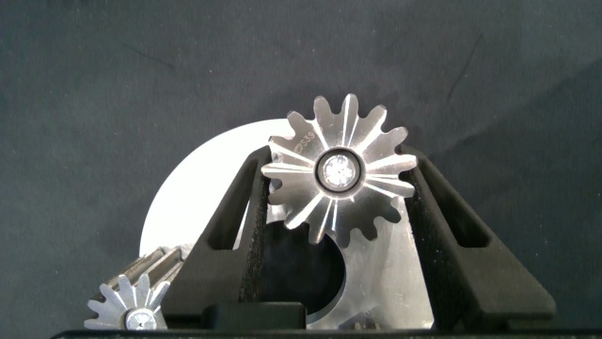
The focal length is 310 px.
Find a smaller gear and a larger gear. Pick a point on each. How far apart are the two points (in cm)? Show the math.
Smaller gear: at (128, 311), depth ≈ 11.1 cm
Larger gear: at (337, 166), depth ≈ 10.0 cm
Gap in the image plane ≈ 9.2 cm
Depth gap = 11.1 - 10.0 = 1.1 cm
Distance = sqrt(gap in the image plane^2 + depth gap^2) = sqrt(9.2^2 + 1.1^2) = 9.3 cm
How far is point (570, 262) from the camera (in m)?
0.138
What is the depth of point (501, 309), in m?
0.062
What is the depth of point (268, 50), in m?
0.133
